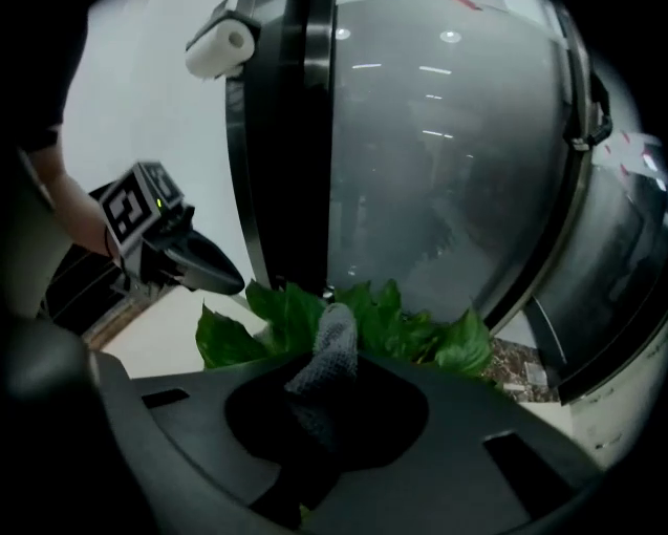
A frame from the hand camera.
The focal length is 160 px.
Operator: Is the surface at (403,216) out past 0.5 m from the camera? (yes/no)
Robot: no
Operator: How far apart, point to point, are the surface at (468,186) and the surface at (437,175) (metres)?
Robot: about 0.084 m
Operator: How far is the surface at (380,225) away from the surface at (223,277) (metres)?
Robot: about 0.442 m
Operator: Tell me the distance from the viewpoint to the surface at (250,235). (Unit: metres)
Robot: about 0.419 m
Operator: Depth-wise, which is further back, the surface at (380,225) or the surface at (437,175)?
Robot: the surface at (380,225)
